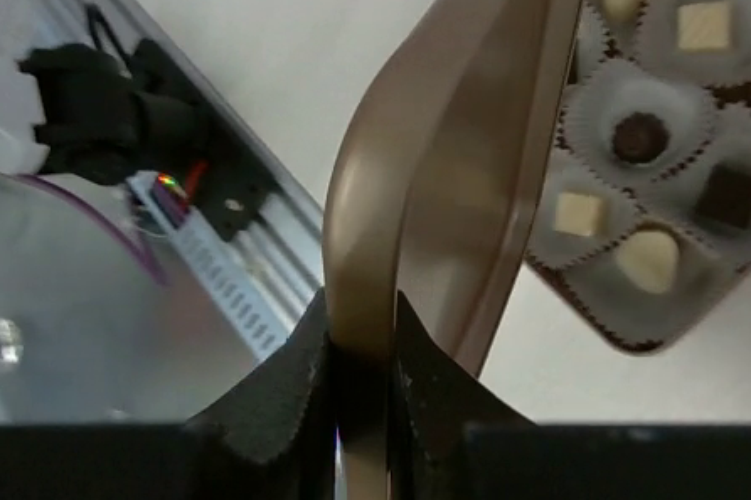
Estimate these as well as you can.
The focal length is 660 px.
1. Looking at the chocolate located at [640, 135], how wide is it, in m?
0.029 m
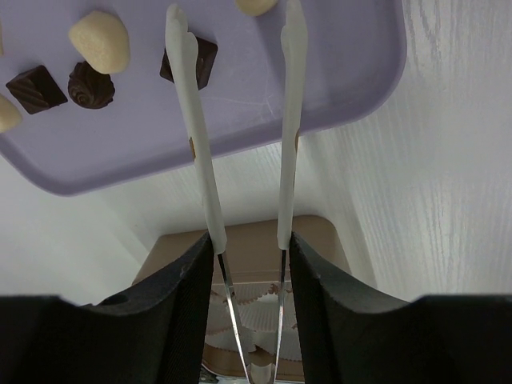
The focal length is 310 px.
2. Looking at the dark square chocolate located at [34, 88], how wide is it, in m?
0.028 m
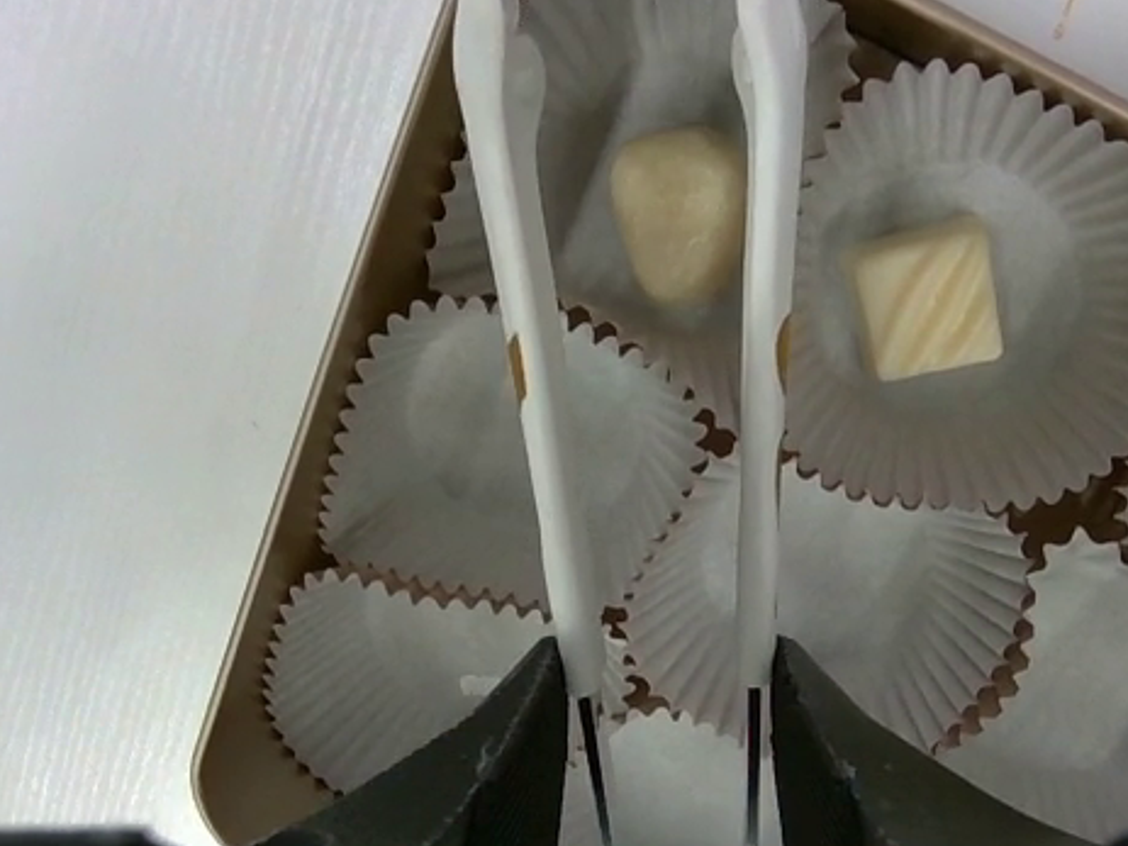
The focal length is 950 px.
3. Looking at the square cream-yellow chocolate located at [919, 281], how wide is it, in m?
0.023 m
